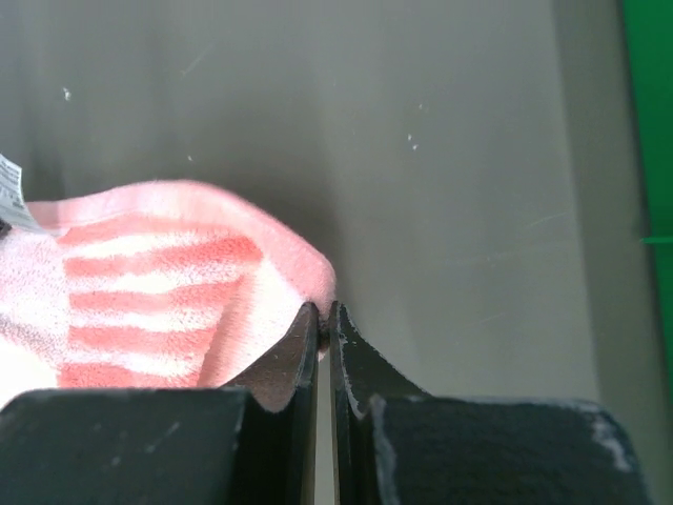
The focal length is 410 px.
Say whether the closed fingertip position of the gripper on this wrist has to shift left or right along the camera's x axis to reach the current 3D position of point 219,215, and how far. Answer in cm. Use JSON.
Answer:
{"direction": "left", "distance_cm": 4.9}

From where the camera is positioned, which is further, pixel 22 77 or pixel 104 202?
pixel 22 77

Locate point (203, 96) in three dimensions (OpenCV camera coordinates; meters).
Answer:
(-0.067, -0.080, 0.206)

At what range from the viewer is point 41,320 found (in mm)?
209

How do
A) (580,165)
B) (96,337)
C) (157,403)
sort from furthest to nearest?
(96,337) > (580,165) > (157,403)

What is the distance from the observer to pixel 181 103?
0.680 feet

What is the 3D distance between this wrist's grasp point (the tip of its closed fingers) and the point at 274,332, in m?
0.05

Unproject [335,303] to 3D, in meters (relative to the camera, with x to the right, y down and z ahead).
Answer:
(0.000, 0.016, 0.142)

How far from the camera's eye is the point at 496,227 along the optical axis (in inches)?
7.38

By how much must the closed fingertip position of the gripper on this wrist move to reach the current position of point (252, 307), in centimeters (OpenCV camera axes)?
(-3.5, 0.4, 4.1)

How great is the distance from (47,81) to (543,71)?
0.25 metres

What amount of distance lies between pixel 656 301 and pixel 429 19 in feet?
0.53

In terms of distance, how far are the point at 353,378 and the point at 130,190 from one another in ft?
0.53

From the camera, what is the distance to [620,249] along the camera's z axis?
180 mm

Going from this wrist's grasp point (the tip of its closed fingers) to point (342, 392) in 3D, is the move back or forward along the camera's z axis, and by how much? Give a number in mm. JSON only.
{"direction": "back", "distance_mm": 75}

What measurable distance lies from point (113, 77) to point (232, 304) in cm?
13.6

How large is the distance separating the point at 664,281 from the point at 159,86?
0.25 meters

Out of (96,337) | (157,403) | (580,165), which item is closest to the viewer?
(157,403)

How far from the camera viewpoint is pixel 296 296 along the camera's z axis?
179 mm

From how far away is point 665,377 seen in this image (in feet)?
0.58

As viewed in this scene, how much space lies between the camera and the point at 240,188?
204 millimetres

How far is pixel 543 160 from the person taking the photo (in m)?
0.18

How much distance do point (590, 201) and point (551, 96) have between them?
0.165 feet

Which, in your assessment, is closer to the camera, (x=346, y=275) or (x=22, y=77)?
(x=346, y=275)

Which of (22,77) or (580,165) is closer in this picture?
(580,165)

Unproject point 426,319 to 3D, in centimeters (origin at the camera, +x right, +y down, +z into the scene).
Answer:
(4.2, 2.9, 19.2)

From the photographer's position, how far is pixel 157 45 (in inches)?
8.22
